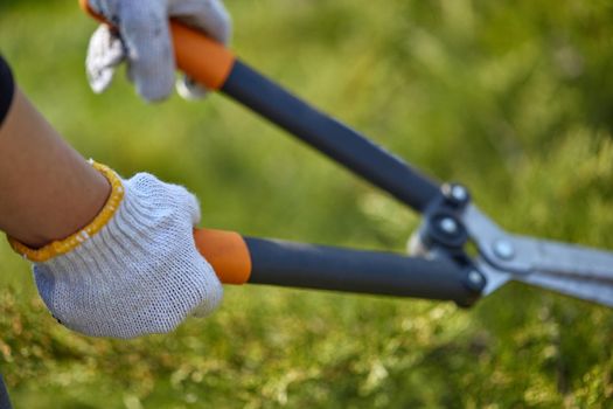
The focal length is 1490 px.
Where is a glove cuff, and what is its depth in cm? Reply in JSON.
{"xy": [81, 233], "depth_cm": 92.2}
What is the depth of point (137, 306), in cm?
95.4
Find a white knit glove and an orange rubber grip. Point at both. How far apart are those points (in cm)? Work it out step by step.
White knit glove: at (134, 269), depth ≈ 94.8 cm
Orange rubber grip: at (225, 254), depth ≈ 102.3 cm
Gap across the image ≈ 5.4 cm
Depth gap = 102.3 - 94.8 = 7.5 cm
Total distance = sqrt(gap across the image^2 + depth gap^2) = sqrt(5.4^2 + 7.5^2) = 9.2 cm
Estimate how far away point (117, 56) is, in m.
1.220
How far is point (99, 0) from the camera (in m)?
1.193
